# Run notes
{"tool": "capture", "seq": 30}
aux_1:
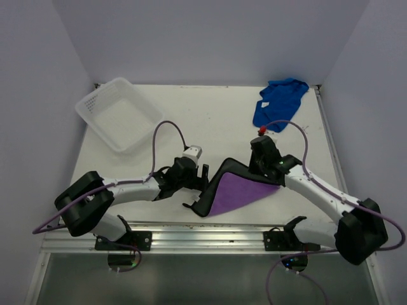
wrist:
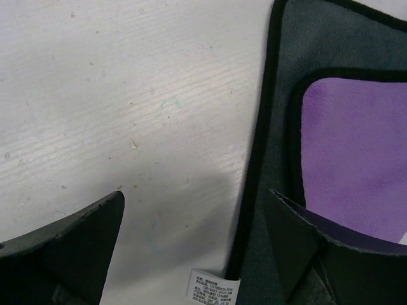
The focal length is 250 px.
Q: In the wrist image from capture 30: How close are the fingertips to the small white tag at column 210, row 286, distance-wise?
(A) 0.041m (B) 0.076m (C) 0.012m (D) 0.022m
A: B
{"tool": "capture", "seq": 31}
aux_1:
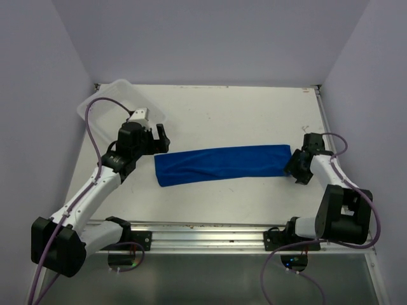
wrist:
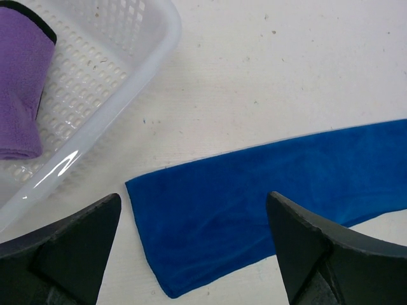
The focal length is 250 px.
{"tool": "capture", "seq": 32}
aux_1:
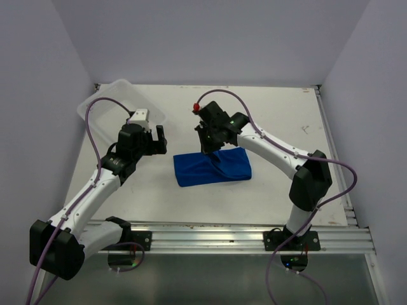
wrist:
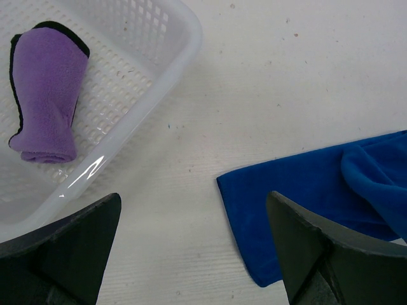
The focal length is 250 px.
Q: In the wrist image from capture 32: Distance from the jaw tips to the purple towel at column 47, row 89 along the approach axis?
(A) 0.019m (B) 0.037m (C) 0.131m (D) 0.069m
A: C
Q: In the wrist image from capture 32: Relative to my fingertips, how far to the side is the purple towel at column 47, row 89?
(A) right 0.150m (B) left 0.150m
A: B
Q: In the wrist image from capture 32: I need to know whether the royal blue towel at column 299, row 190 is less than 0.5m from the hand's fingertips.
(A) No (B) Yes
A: B
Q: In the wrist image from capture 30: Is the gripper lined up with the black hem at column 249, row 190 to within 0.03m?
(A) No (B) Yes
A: A
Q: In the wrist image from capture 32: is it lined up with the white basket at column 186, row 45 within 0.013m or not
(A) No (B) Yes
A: A
